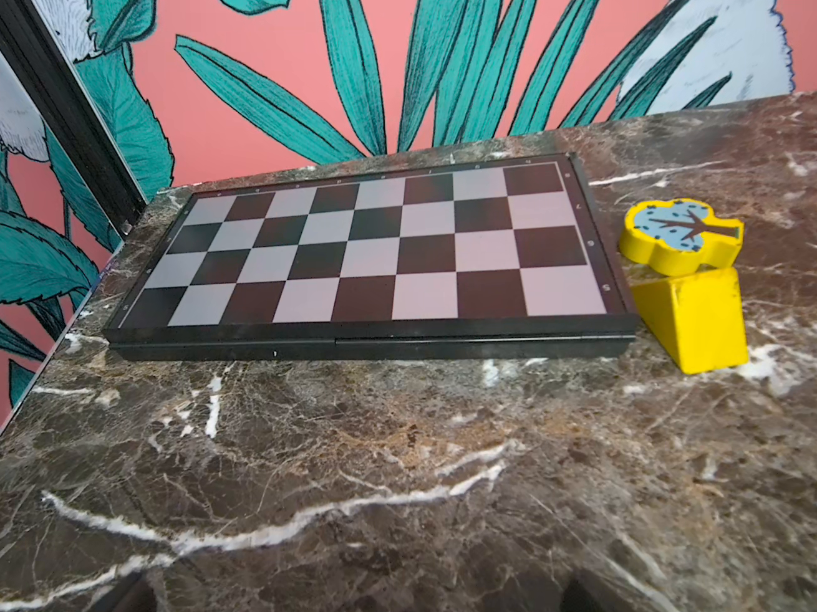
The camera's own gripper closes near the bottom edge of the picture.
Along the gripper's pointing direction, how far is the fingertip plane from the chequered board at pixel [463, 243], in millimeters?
approximately 176 mm

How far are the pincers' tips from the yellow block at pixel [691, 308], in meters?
approximately 0.192 m

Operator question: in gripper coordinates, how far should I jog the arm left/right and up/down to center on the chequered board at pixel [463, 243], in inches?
2.3 in to the right, then 1.4 in up

